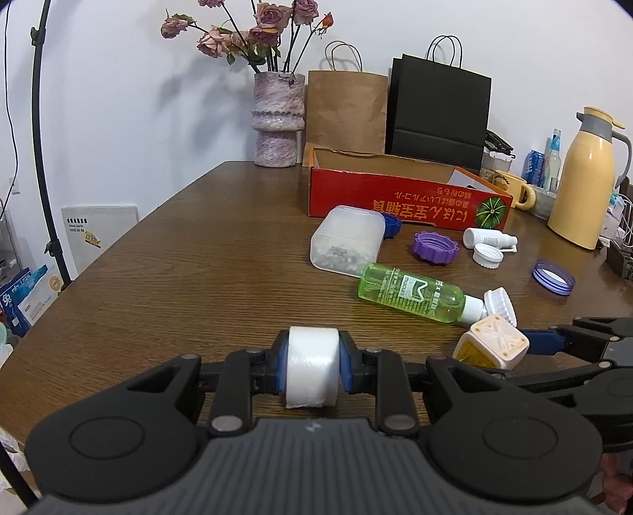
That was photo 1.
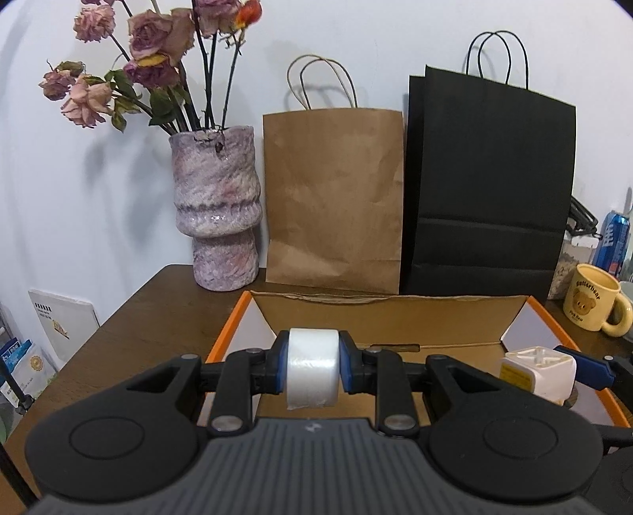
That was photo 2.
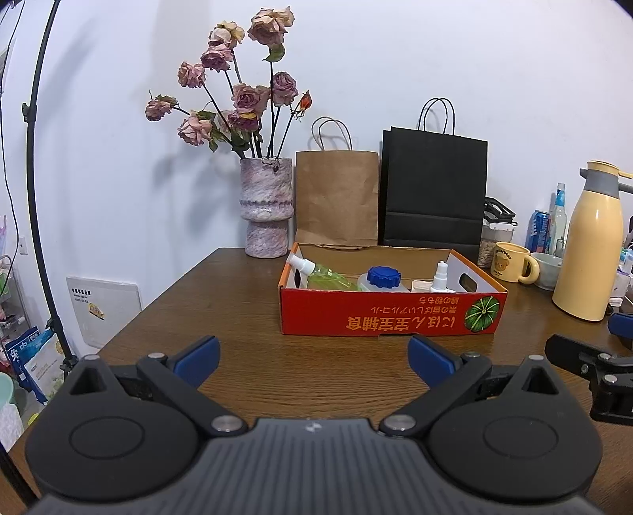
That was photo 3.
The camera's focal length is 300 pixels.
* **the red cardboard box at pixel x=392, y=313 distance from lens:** 14.9 in
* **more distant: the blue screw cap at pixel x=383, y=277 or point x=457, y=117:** Point x=457, y=117
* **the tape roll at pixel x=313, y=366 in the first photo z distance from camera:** 4.9 in
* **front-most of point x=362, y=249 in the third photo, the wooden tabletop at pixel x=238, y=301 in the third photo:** The wooden tabletop at pixel x=238, y=301 in the third photo
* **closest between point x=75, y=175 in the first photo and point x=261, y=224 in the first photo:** Point x=261, y=224 in the first photo
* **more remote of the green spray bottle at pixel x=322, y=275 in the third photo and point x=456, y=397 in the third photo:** The green spray bottle at pixel x=322, y=275 in the third photo
